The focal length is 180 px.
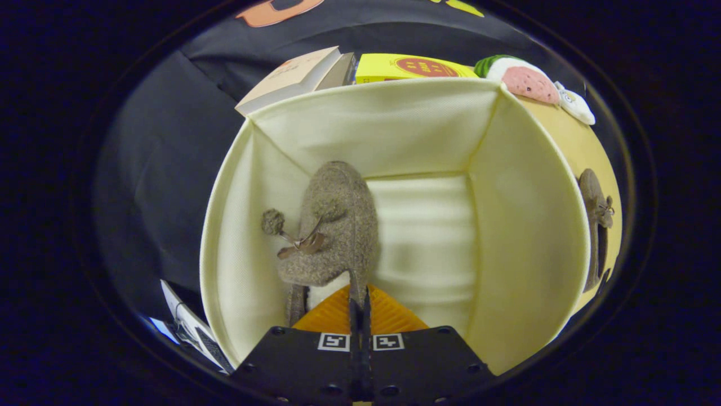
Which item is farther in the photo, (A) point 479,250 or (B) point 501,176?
(A) point 479,250

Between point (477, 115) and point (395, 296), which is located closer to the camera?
point (477, 115)

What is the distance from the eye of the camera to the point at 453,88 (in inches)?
3.06

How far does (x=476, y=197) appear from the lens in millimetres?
181

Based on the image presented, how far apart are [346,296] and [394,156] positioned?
14.5 cm

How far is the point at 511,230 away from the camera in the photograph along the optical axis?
0.107 meters

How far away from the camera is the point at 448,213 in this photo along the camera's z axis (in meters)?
0.194

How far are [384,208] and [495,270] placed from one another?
14.6 centimetres

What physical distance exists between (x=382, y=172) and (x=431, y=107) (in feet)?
0.361

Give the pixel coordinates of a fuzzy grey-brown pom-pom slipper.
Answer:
[337,226]

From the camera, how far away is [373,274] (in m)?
0.188

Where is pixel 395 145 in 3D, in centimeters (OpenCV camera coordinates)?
(2.5, -6.1, 14.9)

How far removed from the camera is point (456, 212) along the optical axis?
19.2 cm

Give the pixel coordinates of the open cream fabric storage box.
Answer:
[529,226]

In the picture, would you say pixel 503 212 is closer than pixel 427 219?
Yes

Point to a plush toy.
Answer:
(526, 82)

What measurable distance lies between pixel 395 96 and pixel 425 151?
0.079 m

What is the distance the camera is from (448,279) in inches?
6.62

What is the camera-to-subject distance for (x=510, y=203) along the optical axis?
0.108 m

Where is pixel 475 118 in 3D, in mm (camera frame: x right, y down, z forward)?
(83, -76, 103)
